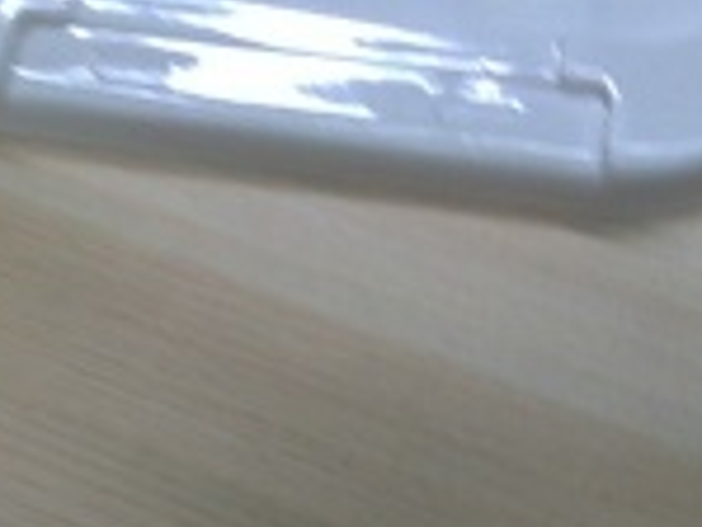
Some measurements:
**How far is point x=421, y=284 from where the picture was taken? I need it in millimetres. Tell me briefly.**
The camera sees point x=421, y=284 at a depth of 156 millimeters.

**Tell me the distance from the camera to point x=558, y=524. I need it in millimetres. Tell me briefly.**
Point x=558, y=524 has a depth from the camera of 144 millimeters.

**What is the distance between point x=124, y=105 and point x=421, y=284, measured point to point? I need it in millimetres. Answer in a sentence.**
A string stretched from point x=124, y=105 to point x=421, y=284 would measure 53 millimeters.

**Give me the direct distance from point x=341, y=510 to point x=624, y=223. I need it in millimetres. Answer in a sentence.**
In the real scene, point x=341, y=510 and point x=624, y=223 are separated by 61 millimeters, point to point.

